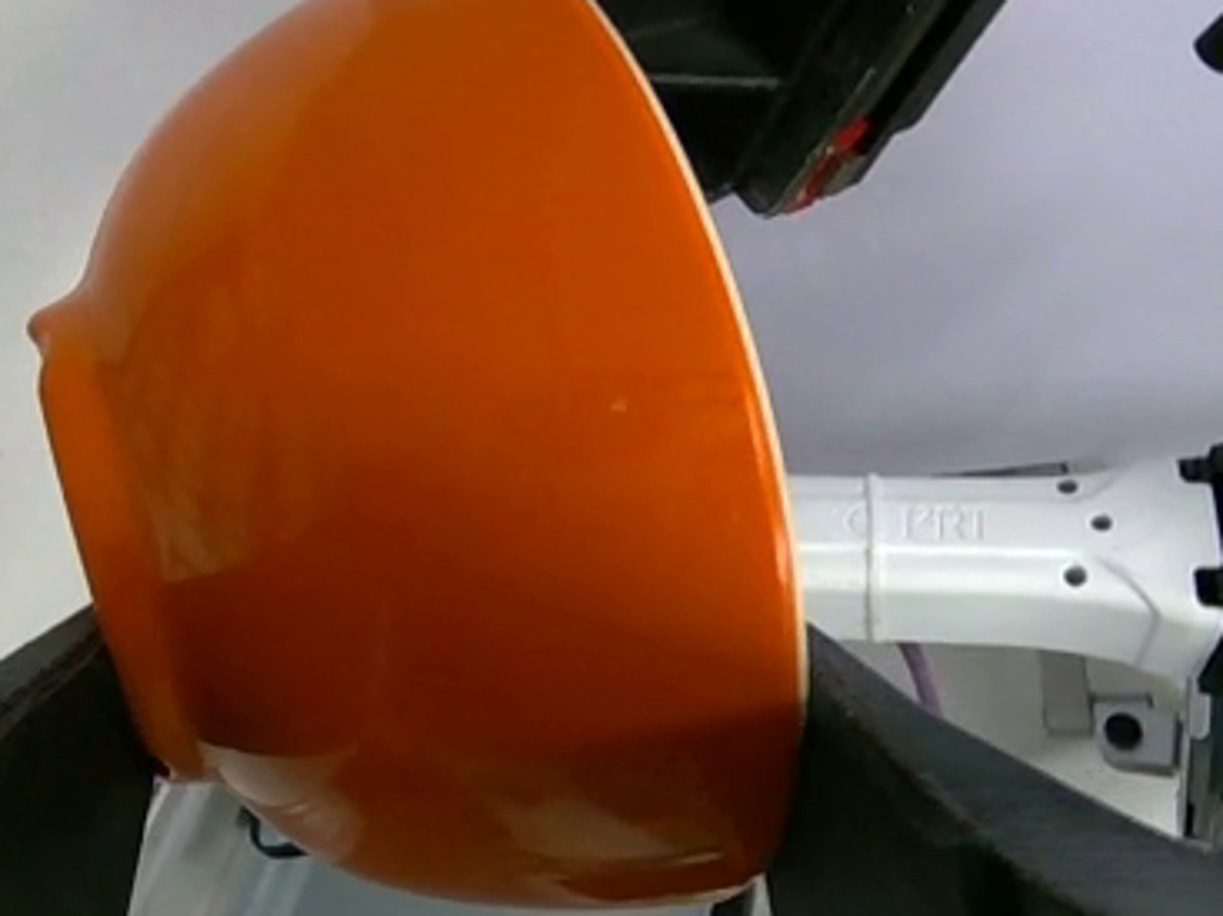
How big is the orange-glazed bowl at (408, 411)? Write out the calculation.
True span ≈ 9.0 cm
Edges: (297, 11), (540, 905)
Apparent span = √((540 − 297)² + (905 − 11)²) = 926 px
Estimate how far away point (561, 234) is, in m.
0.106
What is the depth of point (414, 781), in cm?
11.8
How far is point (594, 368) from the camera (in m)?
0.104
